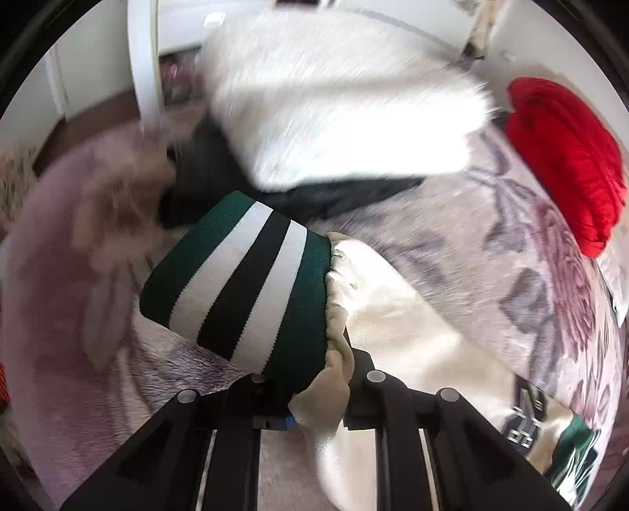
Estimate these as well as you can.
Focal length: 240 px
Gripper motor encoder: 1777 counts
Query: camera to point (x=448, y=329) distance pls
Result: 0.208 metres
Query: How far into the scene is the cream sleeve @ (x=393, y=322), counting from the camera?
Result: 0.200 metres
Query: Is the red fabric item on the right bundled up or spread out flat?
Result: The red fabric item is bundled up.
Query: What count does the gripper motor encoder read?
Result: 1777 counts
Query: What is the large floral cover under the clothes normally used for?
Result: Covering a bed
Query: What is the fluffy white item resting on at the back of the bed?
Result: A dark grey or black cloth
